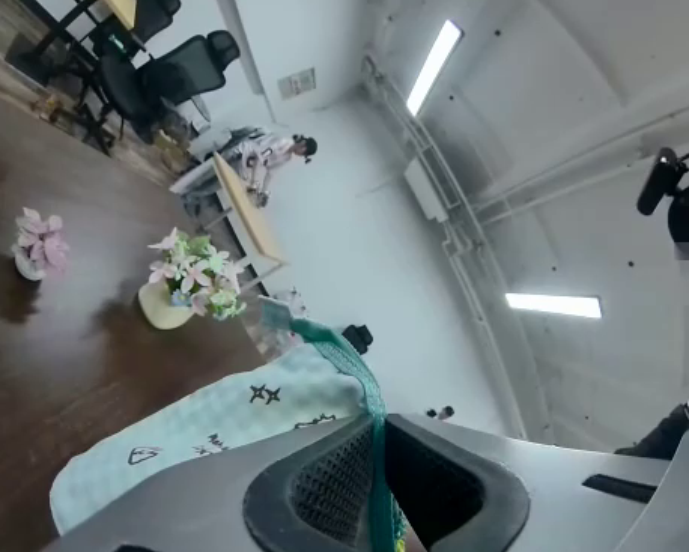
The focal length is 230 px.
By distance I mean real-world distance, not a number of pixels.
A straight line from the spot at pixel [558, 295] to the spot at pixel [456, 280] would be 205 cm long.
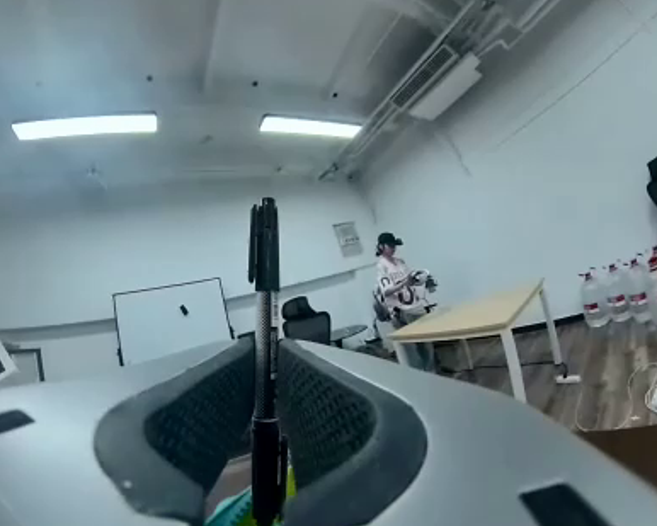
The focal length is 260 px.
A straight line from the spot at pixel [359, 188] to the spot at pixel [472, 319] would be 348 cm long.
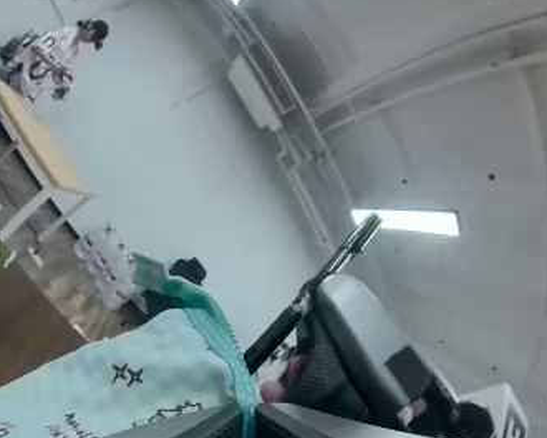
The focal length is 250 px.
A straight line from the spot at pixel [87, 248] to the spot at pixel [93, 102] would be 194 cm long.
